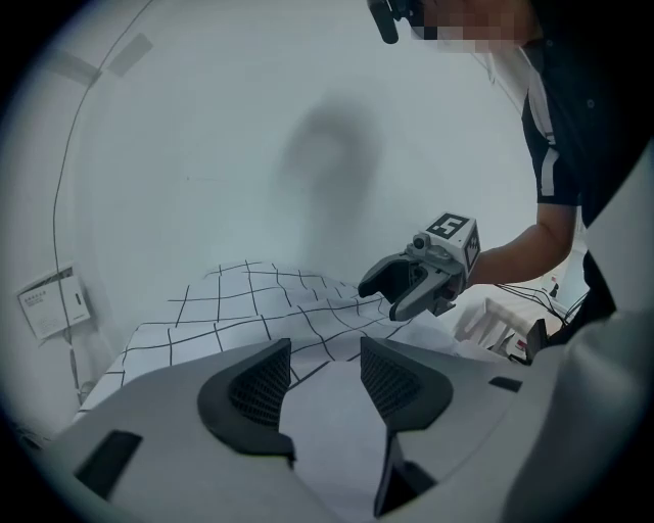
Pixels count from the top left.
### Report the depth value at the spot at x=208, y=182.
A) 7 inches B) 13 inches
B

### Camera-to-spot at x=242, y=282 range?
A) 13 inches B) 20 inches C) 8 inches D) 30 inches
A

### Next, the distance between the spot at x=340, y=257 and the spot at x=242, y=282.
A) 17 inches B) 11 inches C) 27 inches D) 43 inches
B

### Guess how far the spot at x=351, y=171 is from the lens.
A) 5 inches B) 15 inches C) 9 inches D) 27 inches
B

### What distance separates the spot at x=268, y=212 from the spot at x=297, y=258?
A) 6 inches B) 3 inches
A

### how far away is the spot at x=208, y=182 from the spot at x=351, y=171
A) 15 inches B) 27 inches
A

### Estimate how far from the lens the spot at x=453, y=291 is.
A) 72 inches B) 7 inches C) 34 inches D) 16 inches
B

